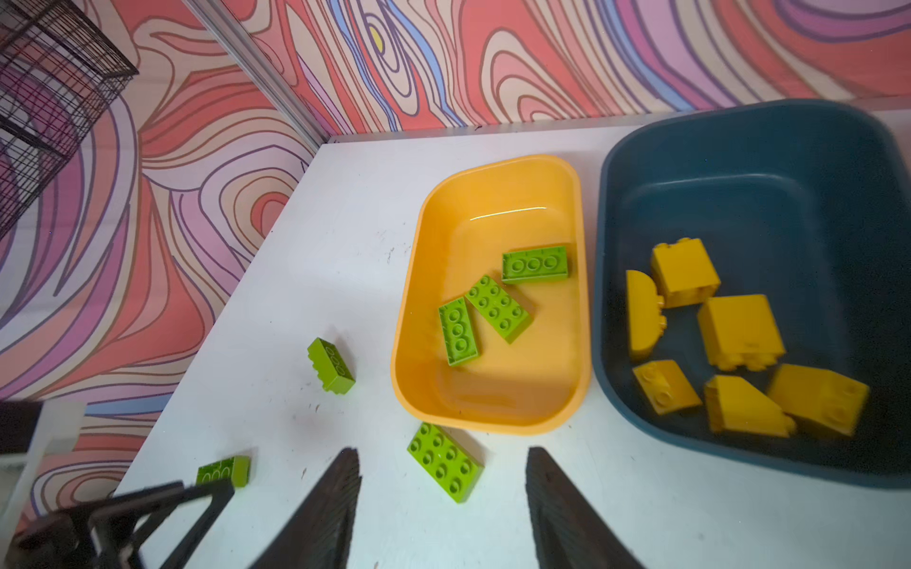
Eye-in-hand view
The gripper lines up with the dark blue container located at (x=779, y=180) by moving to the right.
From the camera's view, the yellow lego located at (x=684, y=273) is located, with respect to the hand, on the right.
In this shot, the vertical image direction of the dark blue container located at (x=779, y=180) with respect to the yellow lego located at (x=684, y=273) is up.
